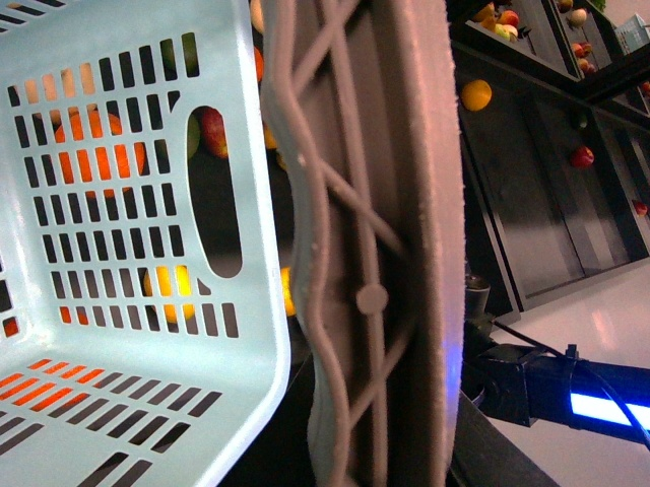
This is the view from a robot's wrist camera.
In terms of distance to the camera, which is greater: the spot at pixel (x=198, y=423) or the spot at pixel (x=588, y=367)? Format: JSON
=> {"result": "spot at pixel (x=588, y=367)"}
what depth is the spot at pixel (x=284, y=155) at
In cm, please. Round it. Format: JSON
=> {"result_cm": 7}
Distance of the spot at pixel (x=164, y=153) from the lens in cm? Round it. Format: JSON
=> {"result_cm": 26}
State how much farther from the camera the spot at pixel (x=522, y=376) is than the spot at pixel (x=28, y=438). In cm, please. Round it. Format: JSON
=> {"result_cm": 12}
